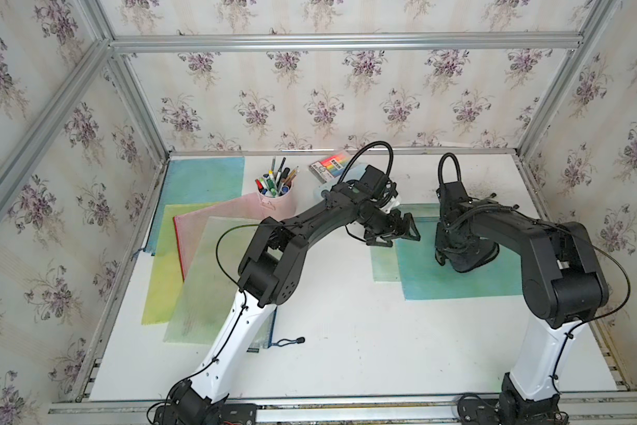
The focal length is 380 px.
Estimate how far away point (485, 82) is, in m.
1.104
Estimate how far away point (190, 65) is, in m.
1.041
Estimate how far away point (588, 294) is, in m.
0.522
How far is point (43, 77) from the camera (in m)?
0.765
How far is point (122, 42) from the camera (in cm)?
94.6
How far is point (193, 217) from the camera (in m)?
1.062
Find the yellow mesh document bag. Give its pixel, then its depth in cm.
(165, 282), 94.1 cm
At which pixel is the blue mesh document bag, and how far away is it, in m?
(186, 181), 1.160 m
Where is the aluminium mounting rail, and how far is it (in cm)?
(616, 423), 76.2 cm
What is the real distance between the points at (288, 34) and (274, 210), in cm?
46.2
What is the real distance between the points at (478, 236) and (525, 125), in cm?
68.1
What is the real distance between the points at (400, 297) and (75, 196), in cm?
79.3
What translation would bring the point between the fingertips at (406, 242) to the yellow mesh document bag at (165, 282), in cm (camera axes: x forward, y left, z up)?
-3.9, 60.4, -9.5
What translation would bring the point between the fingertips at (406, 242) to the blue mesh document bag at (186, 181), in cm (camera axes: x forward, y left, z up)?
18.1, 63.7, 15.9
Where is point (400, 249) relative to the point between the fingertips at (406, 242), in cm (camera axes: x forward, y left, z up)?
3.0, 1.1, -2.5
